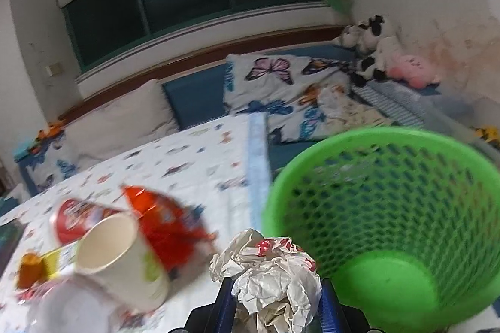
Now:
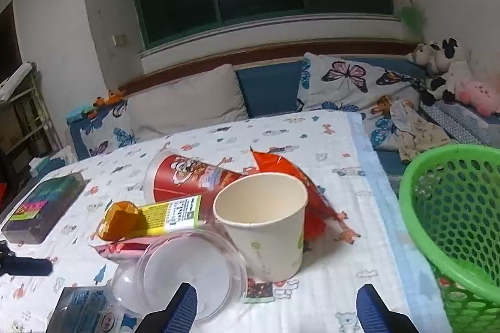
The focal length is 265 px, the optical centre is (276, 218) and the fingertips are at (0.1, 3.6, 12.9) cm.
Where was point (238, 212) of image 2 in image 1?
[92, 258]
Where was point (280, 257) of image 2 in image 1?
[132, 292]
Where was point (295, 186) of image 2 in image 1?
[127, 227]
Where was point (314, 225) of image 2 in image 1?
[179, 253]
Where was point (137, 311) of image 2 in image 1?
out of view
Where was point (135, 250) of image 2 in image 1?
[38, 296]
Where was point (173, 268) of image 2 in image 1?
[59, 310]
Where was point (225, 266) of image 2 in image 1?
[98, 304]
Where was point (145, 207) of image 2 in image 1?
[47, 254]
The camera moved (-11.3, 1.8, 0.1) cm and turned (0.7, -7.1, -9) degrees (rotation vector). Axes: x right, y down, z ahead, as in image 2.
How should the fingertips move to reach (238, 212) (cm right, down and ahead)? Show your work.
In image 1: (92, 258)
Lens distortion: too large to triangulate
Estimated depth ≈ 22.9 cm
Right of the camera = (x - centre x) · depth / focal length = (238 - 276) · 22.9 / 265 = -3.3 cm
Down from the camera = (y - centre y) · depth / focal length = (212 - 218) · 22.9 / 265 = -0.5 cm
Offset = (right, down, depth) - fingertips = (-3.3, -0.5, 22.9) - (0.1, 3.6, 12.9) = (-3.4, -4.1, 10.0) cm
Would closing now pinch that exact spot? no
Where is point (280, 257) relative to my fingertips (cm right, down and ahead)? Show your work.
In image 1: (132, 292)
Lens distortion: too large to triangulate
Estimated depth ≈ 21.8 cm
Right of the camera = (x - centre x) · depth / focal length = (280 - 276) · 21.8 / 265 = 0.3 cm
Down from the camera = (y - centre y) · depth / focal length = (257 - 218) · 21.8 / 265 = 3.2 cm
Offset = (right, down, depth) - fingertips = (0.3, 3.2, 21.8) - (0.1, 3.6, 12.9) = (0.2, -0.4, 8.9) cm
Would closing now pinch that exact spot? no
